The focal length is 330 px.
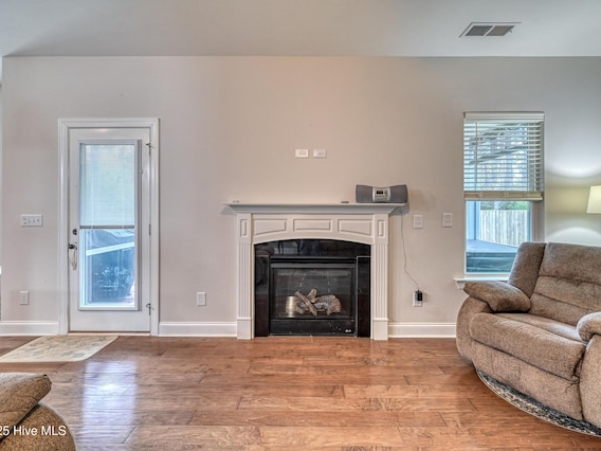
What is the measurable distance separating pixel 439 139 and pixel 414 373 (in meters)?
2.14

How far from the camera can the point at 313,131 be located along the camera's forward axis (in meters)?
3.19

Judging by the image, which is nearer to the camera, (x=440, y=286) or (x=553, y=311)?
(x=553, y=311)

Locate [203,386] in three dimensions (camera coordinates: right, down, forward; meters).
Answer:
(-0.65, 1.09, 2.23)

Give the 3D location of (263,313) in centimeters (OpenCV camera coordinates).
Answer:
(-35, 85, 317)

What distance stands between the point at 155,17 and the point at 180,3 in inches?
12.1

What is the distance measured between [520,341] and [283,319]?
197 centimetres

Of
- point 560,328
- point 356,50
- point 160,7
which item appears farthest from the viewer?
point 356,50

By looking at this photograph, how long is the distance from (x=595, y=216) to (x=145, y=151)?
4417 mm

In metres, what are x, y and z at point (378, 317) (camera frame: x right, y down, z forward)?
(0.75, 0.88, 3.11)

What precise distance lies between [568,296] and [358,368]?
63.7 inches

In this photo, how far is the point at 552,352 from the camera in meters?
1.79

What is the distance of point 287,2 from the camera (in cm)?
234

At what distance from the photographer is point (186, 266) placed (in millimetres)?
3232

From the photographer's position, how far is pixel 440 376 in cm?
235

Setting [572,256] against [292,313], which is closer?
[572,256]

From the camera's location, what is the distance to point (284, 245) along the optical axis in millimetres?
3172

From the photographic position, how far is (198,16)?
8.28ft

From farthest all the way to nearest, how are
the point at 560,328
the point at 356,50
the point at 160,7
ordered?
1. the point at 356,50
2. the point at 160,7
3. the point at 560,328

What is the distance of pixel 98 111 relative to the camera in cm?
323

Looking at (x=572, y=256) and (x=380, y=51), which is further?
(x=380, y=51)

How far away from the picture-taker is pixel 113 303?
328 centimetres

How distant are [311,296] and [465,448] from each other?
1.82 m
